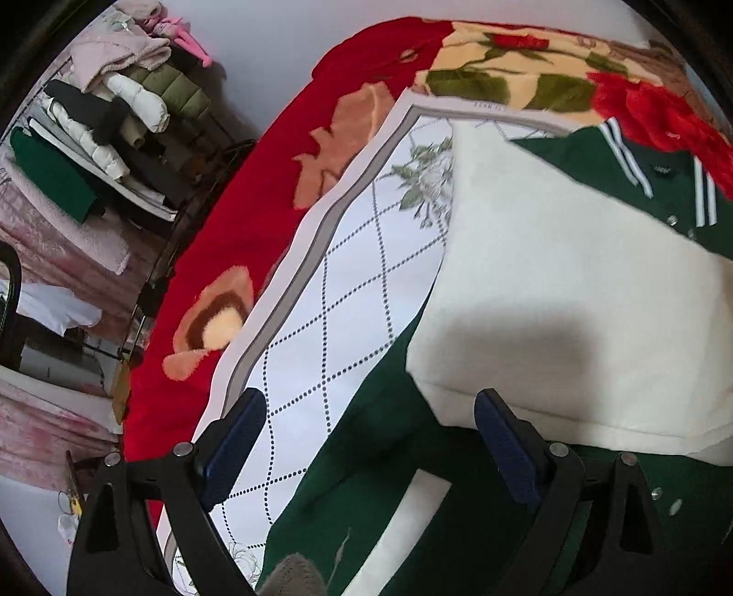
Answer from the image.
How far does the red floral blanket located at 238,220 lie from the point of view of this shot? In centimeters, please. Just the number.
33.4
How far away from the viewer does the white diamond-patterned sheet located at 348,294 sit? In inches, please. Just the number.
9.8
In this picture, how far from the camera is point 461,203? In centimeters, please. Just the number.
22.6
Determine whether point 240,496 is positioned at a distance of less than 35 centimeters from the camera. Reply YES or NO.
YES
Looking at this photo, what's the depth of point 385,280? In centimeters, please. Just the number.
24.1
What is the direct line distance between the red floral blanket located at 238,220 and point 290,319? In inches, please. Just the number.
7.1
